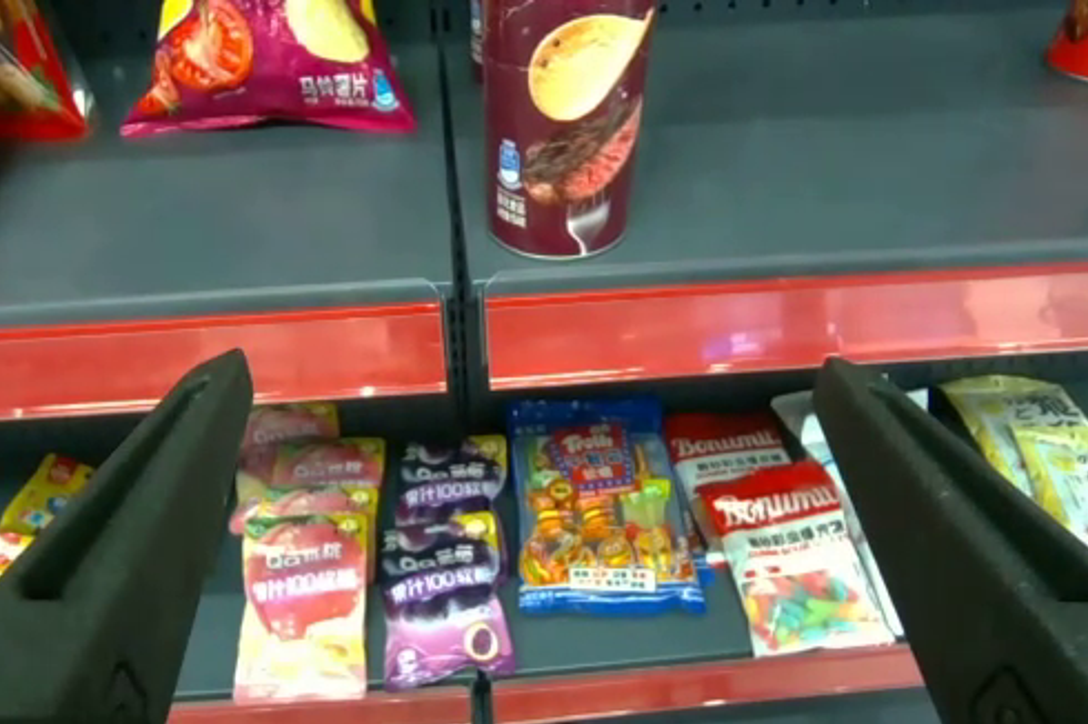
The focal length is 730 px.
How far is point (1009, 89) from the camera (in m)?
0.448
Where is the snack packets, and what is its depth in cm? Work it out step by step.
Position in the image: (593, 514)
Opposite edges: (521, 512), (678, 502)
Apparent size = √((678 − 521)² + (512 − 502)²) = 157 px
Physical size ≈ 15.0 cm
Depth = focal length × physical size ÷ apparent size = 730 × 15.0 ÷ 157 = 69.7 cm
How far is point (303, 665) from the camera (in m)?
0.613
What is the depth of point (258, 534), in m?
0.670
